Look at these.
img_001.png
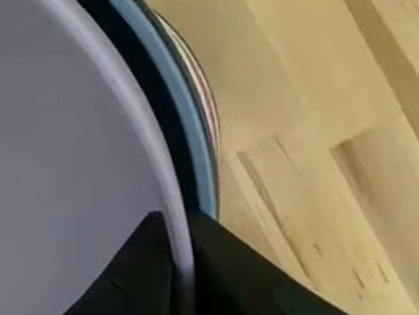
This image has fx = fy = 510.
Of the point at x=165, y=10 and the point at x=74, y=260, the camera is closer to the point at x=74, y=260.
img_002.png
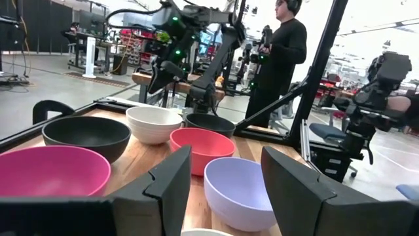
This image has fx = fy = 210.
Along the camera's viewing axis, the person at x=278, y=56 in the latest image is 133cm out.
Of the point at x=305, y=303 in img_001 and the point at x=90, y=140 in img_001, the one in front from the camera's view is the point at x=305, y=303 in img_001.
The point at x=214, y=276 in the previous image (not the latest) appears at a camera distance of 8cm.
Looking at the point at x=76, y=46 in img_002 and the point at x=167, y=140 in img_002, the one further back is the point at x=76, y=46 in img_002.
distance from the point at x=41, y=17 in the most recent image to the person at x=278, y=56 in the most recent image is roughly 505cm
